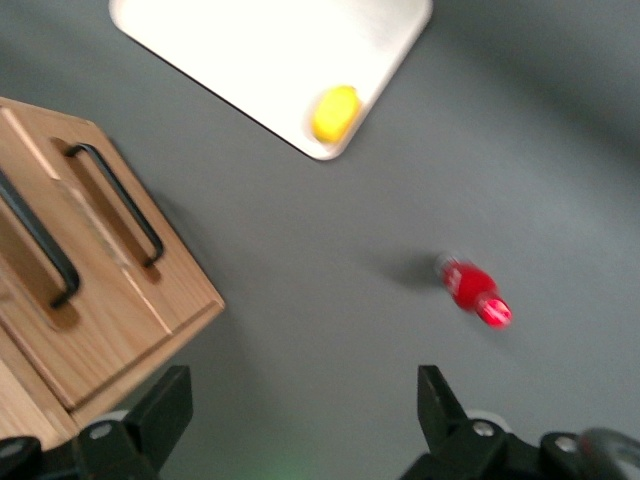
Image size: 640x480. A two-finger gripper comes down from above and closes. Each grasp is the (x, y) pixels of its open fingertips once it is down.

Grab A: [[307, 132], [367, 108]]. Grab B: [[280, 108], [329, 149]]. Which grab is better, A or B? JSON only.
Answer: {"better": "A", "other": "slips"}

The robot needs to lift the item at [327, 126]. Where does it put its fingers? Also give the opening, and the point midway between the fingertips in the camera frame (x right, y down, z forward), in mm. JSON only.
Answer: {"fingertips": [[314, 103], [358, 130]], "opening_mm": 72, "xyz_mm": [16, -171, 531]}

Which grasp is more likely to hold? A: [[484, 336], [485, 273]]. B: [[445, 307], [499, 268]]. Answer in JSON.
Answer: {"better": "A", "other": "slips"}

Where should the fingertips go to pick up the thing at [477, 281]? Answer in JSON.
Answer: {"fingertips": [[457, 321], [509, 280]]}

